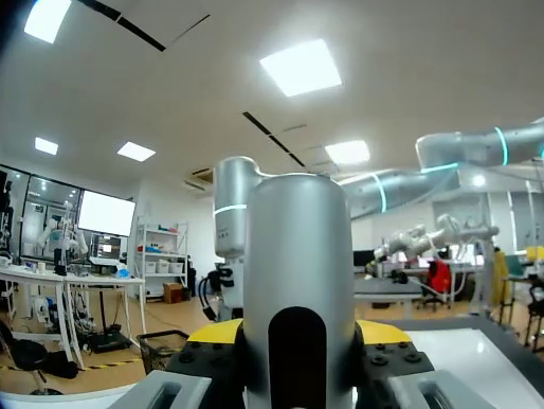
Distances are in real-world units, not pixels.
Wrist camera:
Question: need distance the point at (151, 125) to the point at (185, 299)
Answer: 344.0 centimetres

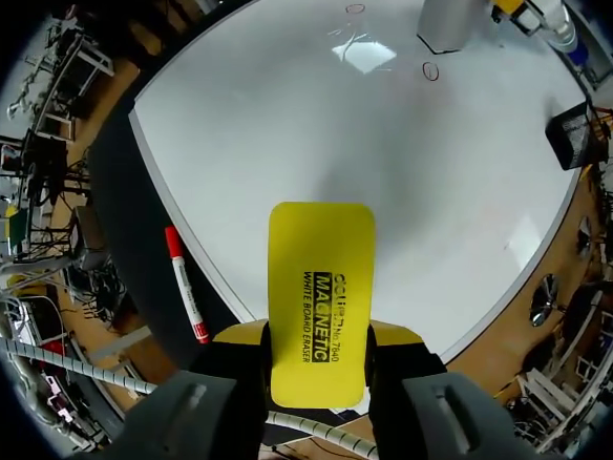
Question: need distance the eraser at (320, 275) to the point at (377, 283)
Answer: 12.8 centimetres

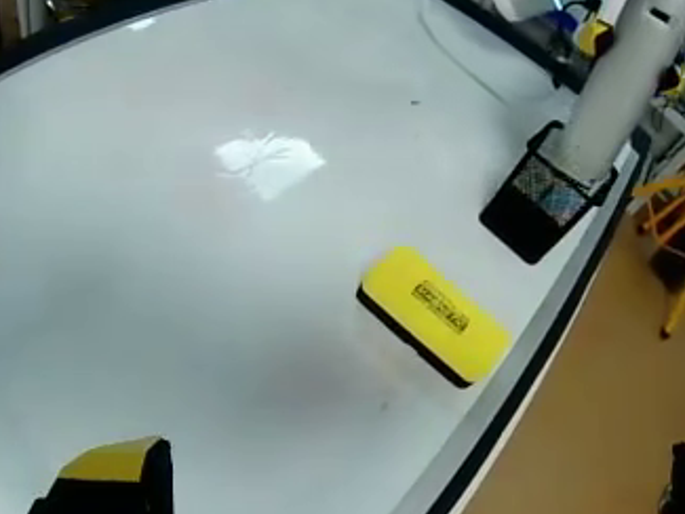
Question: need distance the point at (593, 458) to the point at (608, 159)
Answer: 119.2 centimetres

